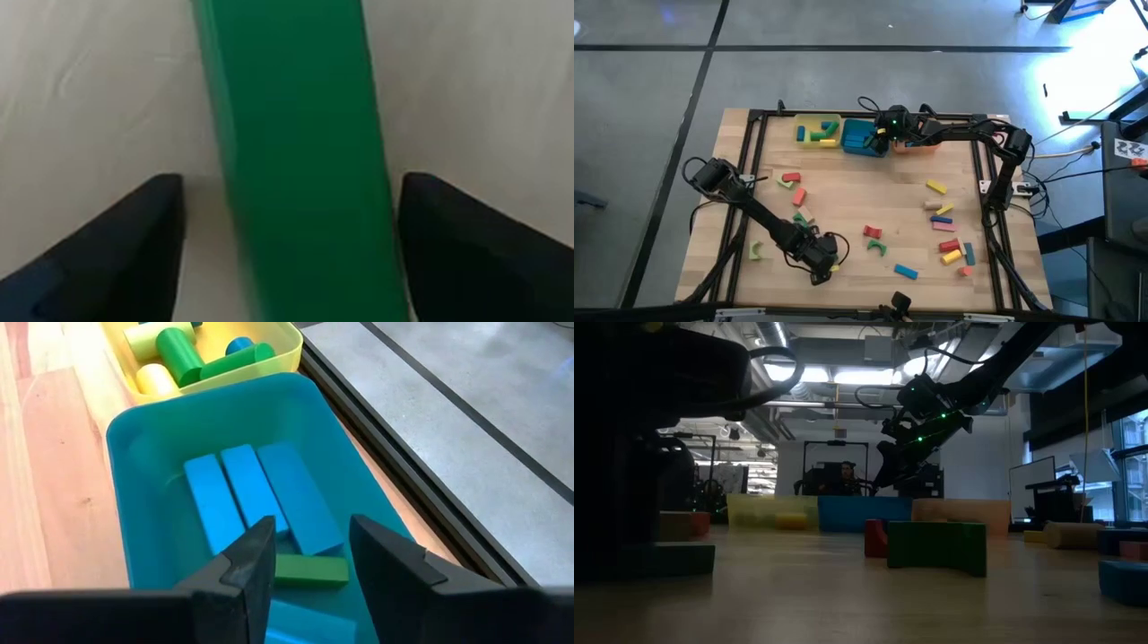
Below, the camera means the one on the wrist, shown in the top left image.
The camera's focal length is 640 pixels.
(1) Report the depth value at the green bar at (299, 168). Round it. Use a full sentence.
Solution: The range from the camera to the green bar at (299, 168) is 4 inches.
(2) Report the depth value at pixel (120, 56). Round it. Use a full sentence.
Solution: The range from the camera to pixel (120, 56) is 4 inches.
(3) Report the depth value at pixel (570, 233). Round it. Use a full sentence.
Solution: The range from the camera to pixel (570, 233) is 5 inches.
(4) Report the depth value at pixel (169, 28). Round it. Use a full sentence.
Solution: The range from the camera to pixel (169, 28) is 4 inches.
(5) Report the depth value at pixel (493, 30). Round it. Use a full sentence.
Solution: The range from the camera to pixel (493, 30) is 5 inches.
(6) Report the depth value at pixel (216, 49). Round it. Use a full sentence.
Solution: The range from the camera to pixel (216, 49) is 4 inches.
